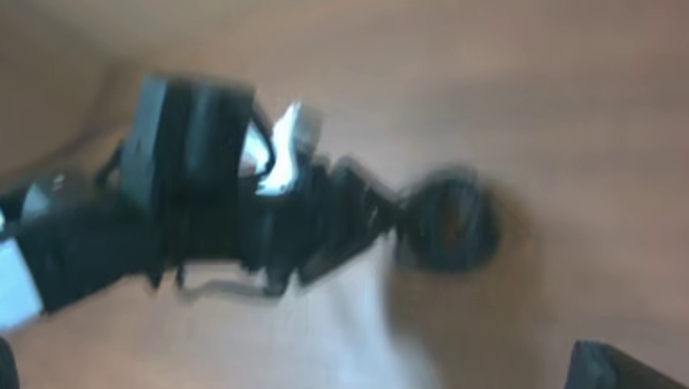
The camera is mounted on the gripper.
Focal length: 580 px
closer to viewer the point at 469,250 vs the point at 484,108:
point at 469,250
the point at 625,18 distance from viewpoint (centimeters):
48.7
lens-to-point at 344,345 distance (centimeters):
51.0
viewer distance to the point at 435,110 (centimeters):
56.2
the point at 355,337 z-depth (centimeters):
50.7
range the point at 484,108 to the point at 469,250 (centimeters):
14.6
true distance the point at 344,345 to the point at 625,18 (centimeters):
36.0
